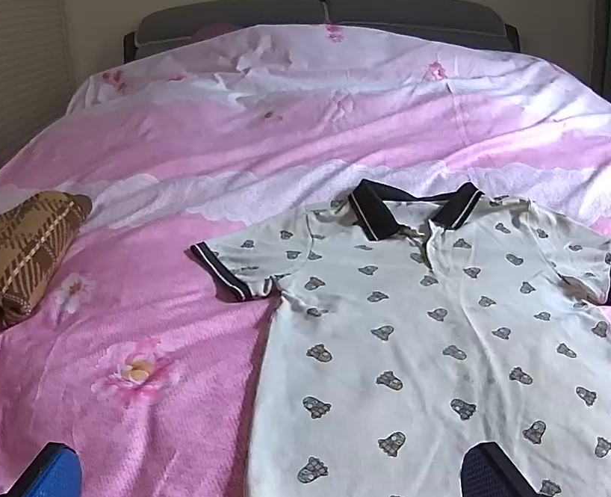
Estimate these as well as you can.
Camera distance of point (x=240, y=288)? Measure in cm. Just the number.
48.2
At which pixel can you see the pink floral quilted bedspread, and how far away, in cm?
(x=157, y=444), 31.5 centimeters
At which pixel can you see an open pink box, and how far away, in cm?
no open pink box in view
